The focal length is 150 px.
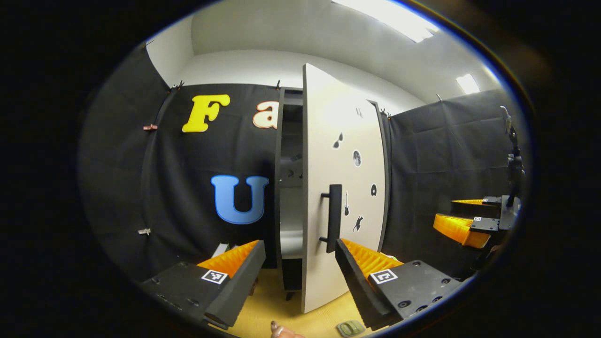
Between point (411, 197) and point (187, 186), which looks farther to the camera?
point (411, 197)

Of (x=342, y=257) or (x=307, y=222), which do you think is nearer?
(x=342, y=257)

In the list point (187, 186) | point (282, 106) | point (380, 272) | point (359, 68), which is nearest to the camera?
point (380, 272)

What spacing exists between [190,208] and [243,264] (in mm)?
829

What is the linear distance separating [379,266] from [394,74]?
259.5cm

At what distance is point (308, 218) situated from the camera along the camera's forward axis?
24.6 centimetres

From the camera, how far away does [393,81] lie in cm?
160.9

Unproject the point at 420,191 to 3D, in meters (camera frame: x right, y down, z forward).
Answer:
(0.952, 0.178, 0.889)

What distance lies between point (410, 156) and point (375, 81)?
1316 millimetres

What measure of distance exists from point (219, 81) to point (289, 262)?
4.457 feet

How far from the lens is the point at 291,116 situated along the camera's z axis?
0.651 m

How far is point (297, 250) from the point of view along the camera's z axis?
45.1 cm

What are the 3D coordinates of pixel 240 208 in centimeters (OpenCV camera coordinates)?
(-32.4, 23.2, 75.4)

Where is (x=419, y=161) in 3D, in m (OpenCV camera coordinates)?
(0.979, -0.094, 0.947)

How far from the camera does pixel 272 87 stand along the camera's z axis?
93.5cm

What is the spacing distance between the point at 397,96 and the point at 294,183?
6.817 ft

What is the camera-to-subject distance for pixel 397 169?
1.135m

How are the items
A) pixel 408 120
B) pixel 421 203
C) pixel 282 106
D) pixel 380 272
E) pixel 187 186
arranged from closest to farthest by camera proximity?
pixel 380 272, pixel 282 106, pixel 187 186, pixel 421 203, pixel 408 120

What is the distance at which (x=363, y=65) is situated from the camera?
1454 millimetres

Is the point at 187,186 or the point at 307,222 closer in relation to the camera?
the point at 307,222

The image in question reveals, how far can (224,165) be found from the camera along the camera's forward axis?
2.500ft

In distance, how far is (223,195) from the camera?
738mm

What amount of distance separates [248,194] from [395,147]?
1320 mm
